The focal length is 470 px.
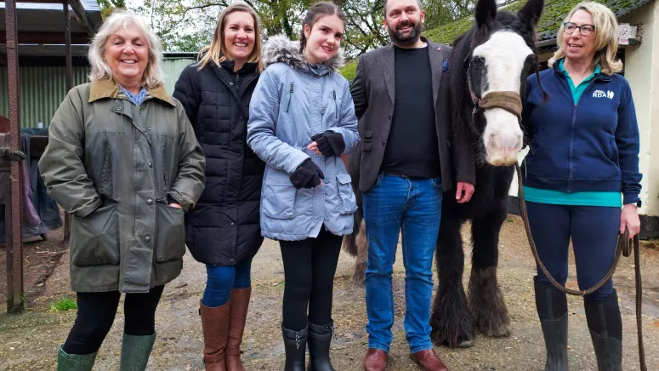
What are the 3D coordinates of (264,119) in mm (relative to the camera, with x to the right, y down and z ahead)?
(-289, -295, 2102)

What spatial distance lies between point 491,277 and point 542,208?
932mm

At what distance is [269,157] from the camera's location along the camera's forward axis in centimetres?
207

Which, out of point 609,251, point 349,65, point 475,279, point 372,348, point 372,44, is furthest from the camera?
point 372,44

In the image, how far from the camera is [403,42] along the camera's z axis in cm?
243

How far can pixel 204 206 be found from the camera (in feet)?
7.34

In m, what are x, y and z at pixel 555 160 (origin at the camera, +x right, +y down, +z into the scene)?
(1.06, -0.12, 2.20)

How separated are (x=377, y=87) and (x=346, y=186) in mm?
568

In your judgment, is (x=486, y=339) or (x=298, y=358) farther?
(x=486, y=339)

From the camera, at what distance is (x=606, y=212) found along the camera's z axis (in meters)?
2.13

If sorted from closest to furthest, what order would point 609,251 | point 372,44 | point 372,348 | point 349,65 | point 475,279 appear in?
point 609,251, point 372,348, point 475,279, point 349,65, point 372,44

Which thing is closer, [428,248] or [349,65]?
[428,248]

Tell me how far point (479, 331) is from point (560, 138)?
150cm

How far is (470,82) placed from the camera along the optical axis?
7.54ft

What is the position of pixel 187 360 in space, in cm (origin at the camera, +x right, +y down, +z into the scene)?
(-84, 103, 277)

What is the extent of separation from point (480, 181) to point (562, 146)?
0.54m

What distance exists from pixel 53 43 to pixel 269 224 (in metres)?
8.00

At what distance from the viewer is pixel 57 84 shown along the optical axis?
11.8m

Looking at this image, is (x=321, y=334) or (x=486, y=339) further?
(x=486, y=339)

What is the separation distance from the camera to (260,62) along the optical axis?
2392 millimetres

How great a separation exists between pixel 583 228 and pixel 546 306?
0.47m

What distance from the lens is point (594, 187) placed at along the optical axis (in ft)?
7.00

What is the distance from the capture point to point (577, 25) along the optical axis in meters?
2.14
